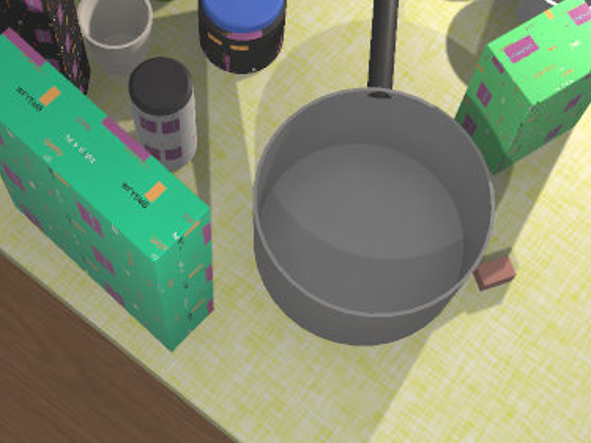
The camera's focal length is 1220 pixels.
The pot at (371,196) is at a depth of 43.9 inches.
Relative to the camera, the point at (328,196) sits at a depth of 43.8 inches.
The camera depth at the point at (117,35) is 45.4 inches.
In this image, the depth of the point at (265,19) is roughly 41.9 inches.
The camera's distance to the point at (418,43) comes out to 46.1 inches.
